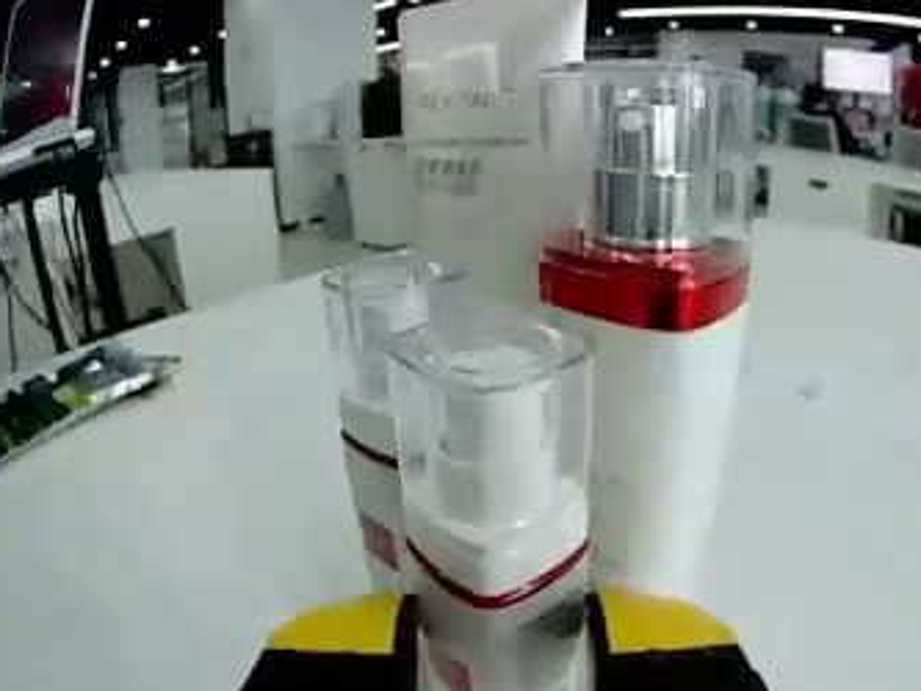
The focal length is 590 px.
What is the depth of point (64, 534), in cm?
20.1
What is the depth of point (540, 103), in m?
0.12
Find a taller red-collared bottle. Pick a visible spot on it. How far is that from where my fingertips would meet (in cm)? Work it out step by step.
Where the fingertips would meet: pixel (548, 578), depth ≈ 12.8 cm
Taller red-collared bottle: pixel (645, 136), depth ≈ 10.1 cm
Ahead = object depth − fingertip depth = 10.1 − 12.8 = -2.7 cm
Right of the fingertips ≈ 1.5 cm
Down from the fingertips ≈ -9.3 cm
Straight-line distance = √(ahead² + right² + down²) = √((-2.7)² + 1.5² + (-9.3)²) = 9.8 cm
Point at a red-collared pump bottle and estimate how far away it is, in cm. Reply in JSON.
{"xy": [380, 297], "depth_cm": 12.6}
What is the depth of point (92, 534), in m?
0.20
